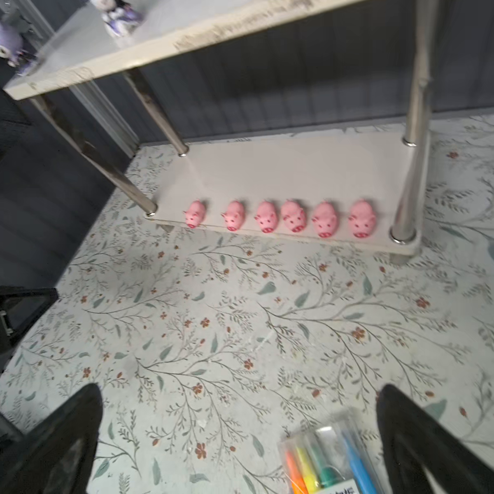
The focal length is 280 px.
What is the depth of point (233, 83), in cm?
63.0
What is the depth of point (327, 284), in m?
0.429
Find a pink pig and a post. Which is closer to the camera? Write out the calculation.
Pink pig: at (362, 220), depth ~ 35.9 cm
Post: at (164, 124), depth ~ 58.4 cm
Comparison: 35.9 < 58.4
Closer: pink pig
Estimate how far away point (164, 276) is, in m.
0.569
